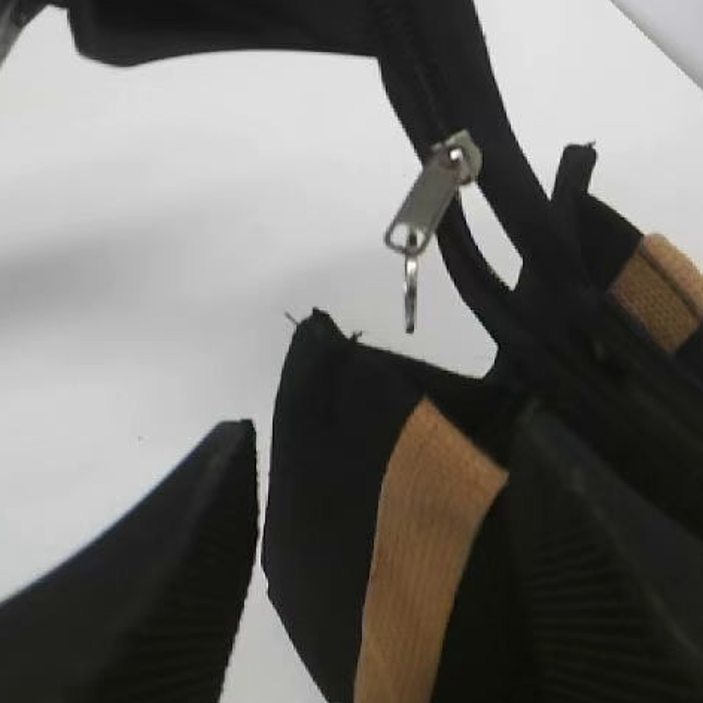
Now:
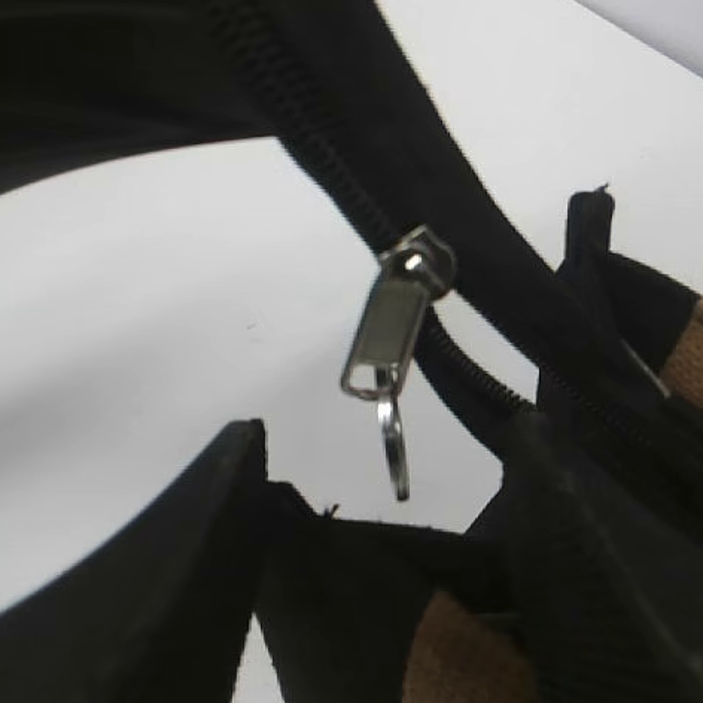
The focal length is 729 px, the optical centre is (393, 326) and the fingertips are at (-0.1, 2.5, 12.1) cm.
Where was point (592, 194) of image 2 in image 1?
[581, 147]
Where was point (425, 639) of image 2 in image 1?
[411, 428]
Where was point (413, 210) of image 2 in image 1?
[459, 121]
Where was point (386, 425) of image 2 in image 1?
[410, 275]
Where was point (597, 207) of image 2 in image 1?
[584, 158]
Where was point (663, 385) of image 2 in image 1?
[607, 298]
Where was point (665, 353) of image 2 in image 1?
[611, 278]
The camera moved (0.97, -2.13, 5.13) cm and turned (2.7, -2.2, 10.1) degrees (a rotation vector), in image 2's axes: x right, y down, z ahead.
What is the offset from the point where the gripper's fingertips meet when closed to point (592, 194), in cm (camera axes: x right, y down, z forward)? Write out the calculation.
Same point in image 1: (581, 147)
Lens distortion: small
Corrected for the turn = (581, 147) rotated by (-2.7, 2.2, -10.1) degrees = (577, 149)
Parallax in y = 149 - 194 = -45 px
Pixels from centre = 149 - 326 = -177 px
Depth = (focal length × move down - pixels from centre × move ahead) / parallax = (729 × (-2.13) - (-177) × 5.13) / (-45) = (-1552.77 - (-908.01)) / (-45) = -644.76 / (-45) = 14.3 cm
Right of the camera = (x - centre x) × depth / focal length = (592 - 393) × 14.3 / 729 = 3.9 cm
Down from the camera = (y - centre y) × depth / focal length = (194 - 326) × 14.3 / 729 = -2.6 cm
Offset = (right, down, depth) - fingertips = (3.9, -2.6, 14.3) - (-0.1, 2.5, 12.1) = (4.0, -5.1, 2.2) cm
Between the fingers? no
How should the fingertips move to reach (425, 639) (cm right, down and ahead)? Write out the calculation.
Same point in image 1: (411, 428)
Lens distortion: small
Corrected for the turn = (411, 428) rotated by (-2.7, 2.2, -10.1) degrees = (460, 456)
Parallax in y = 456 - 639 = -183 px
Pixels from centre = 456 - 326 = 130 px
Depth = (focal length × move down - pixels from centre × move ahead) / parallax = (729 × (-2.13) - 130 × 5.13) / (-183) = (-1552.77 - 666.9) / (-183) = -2219.67 / (-183) = 12.1 cm
Right of the camera = (x - centre x) × depth / focal length = (425 - 393) × 12.1 / 729 = 0.5 cm
Down from the camera = (y - centre y) × depth / focal length = (639 - 326) × 12.1 / 729 = 5.2 cm
Offset = (right, down, depth) - fingertips = (0.5, 5.2, 12.1) - (-0.1, 2.5, 12.1) = (0.6, 2.7, 0.0) cm
Between the fingers? no
